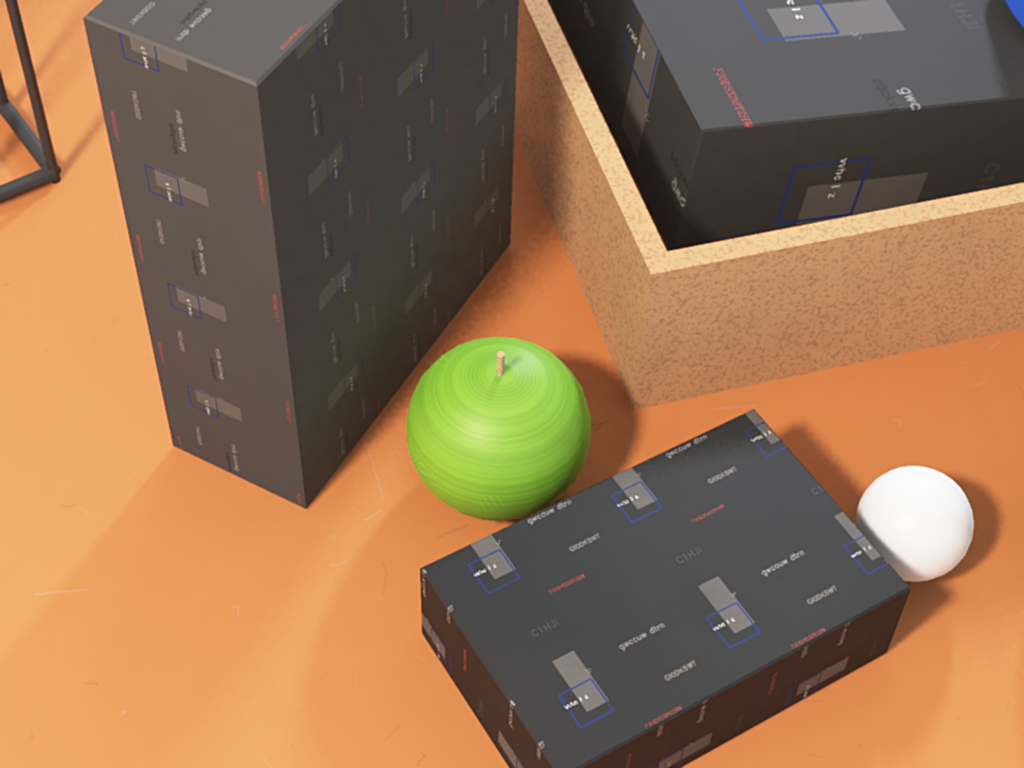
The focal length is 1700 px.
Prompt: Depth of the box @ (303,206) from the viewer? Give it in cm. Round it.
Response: Roughly 51 cm from the viewpoint.

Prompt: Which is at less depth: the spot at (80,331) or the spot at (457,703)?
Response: The spot at (457,703) sits closer.

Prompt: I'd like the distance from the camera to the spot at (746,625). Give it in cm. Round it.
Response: Approximately 54 cm.

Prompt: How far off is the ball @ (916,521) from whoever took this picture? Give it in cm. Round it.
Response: Maybe 57 cm.

